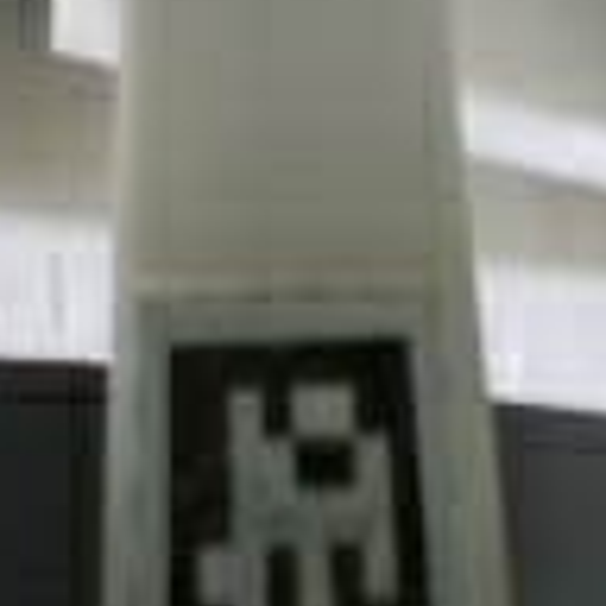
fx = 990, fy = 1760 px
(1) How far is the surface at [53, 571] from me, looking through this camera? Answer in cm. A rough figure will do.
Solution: Estimated at 26 cm.
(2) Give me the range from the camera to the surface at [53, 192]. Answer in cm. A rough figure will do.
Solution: 15 cm, roughly.
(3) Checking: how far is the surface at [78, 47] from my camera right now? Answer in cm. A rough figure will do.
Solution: I'd say 14 cm.
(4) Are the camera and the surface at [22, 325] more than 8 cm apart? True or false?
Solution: true
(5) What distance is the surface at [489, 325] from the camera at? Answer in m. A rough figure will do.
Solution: Maybe 0.16 m.
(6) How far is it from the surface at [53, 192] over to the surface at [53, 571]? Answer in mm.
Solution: Best guess: 117 mm.
